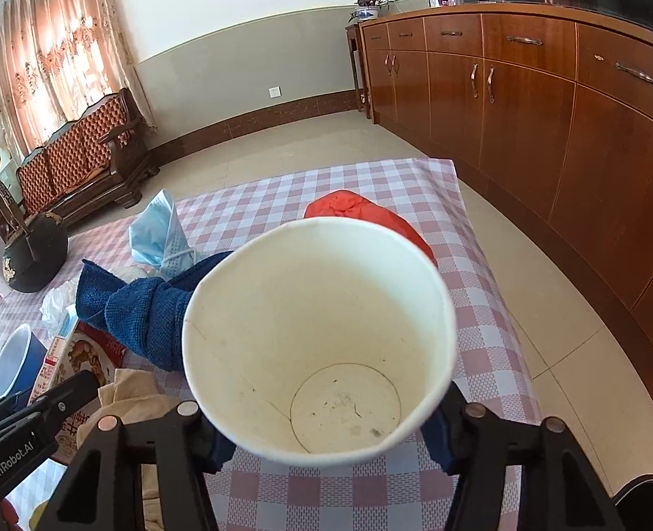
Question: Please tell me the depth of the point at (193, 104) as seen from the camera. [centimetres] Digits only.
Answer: 196.6

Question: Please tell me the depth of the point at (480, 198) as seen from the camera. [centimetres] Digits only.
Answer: 102.4

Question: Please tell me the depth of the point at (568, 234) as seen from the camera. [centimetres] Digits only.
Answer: 62.3

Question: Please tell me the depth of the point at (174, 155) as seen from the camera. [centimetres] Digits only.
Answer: 218.6

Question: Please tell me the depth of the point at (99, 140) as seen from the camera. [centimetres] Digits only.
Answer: 137.4

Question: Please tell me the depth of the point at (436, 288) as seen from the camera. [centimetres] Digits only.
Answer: 6.9

